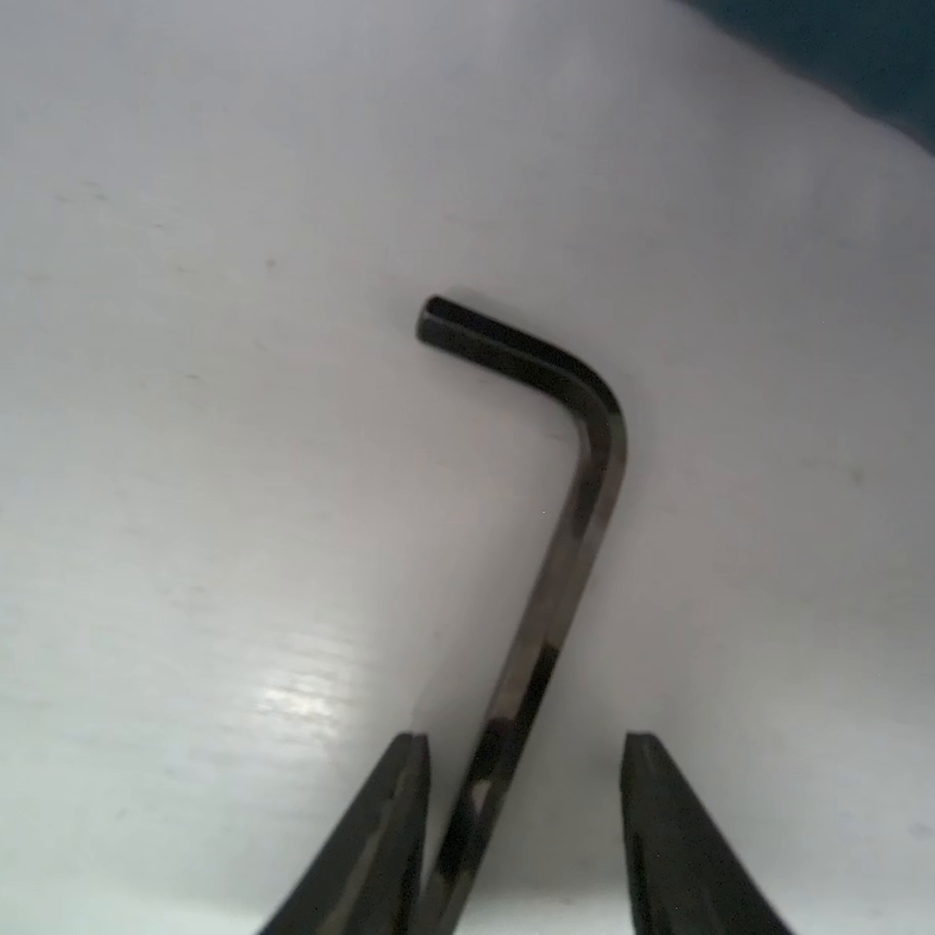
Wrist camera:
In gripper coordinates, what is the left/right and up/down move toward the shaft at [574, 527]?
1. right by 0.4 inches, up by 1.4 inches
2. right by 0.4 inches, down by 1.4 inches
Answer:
1. right by 0.4 inches, up by 1.4 inches
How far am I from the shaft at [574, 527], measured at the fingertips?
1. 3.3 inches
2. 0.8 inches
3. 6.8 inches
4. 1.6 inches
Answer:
4. 1.6 inches
